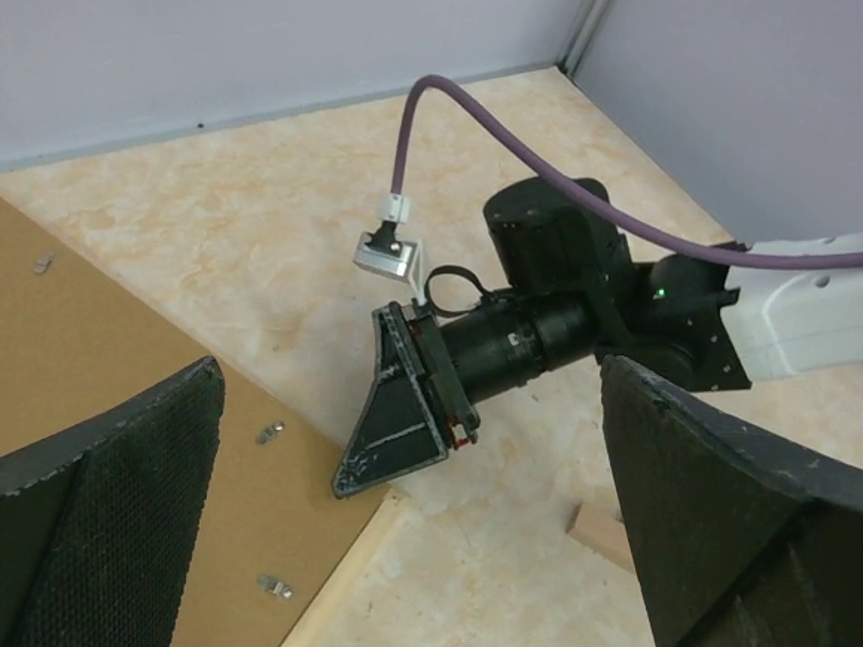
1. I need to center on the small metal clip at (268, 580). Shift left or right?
Left
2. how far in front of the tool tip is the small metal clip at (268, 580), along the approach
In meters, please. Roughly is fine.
Roughly 0.04 m
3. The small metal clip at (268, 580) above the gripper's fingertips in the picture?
No
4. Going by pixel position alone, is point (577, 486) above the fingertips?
No
